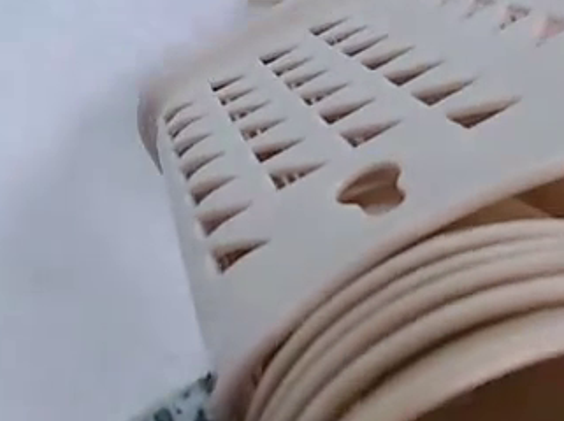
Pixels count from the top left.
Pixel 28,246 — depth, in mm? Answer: 287 mm
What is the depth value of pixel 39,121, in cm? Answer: 28.4 cm
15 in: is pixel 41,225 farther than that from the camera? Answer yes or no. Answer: no
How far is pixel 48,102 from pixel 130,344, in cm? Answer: 9.2 cm
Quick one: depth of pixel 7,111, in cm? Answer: 28.4 cm
